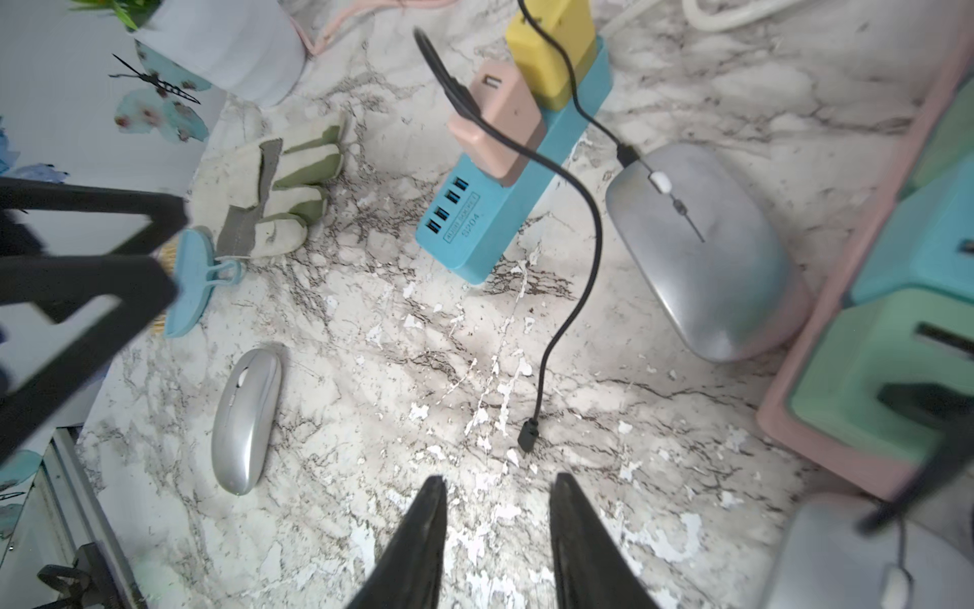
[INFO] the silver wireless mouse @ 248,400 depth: 28 cm.
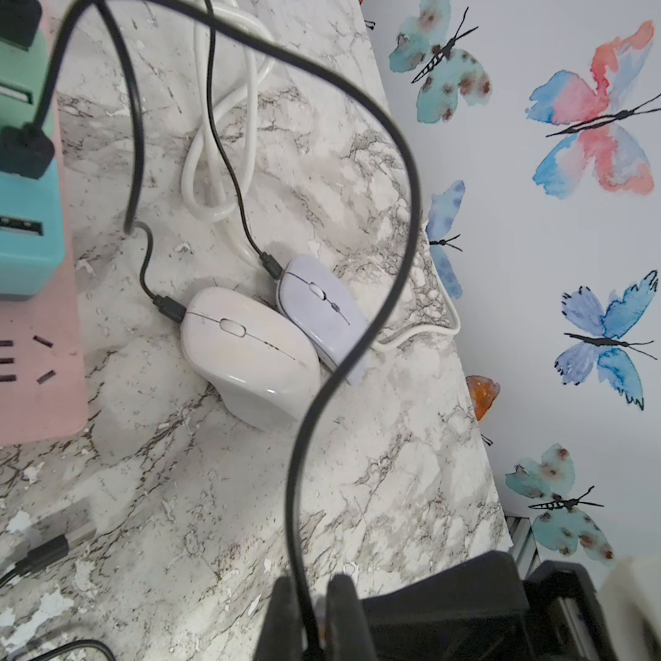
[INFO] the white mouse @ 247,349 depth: 25 cm.
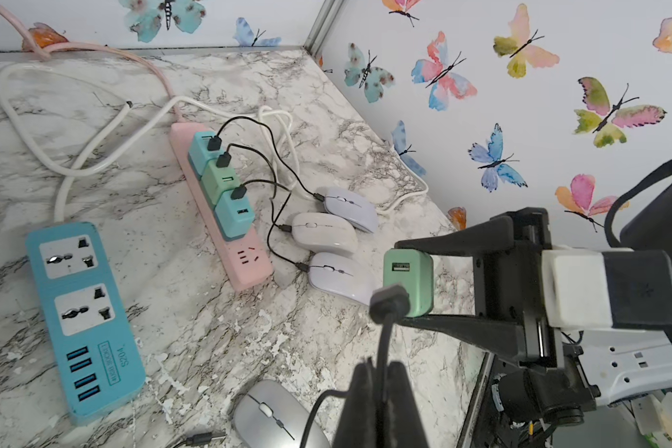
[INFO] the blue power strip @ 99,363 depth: 27 cm.
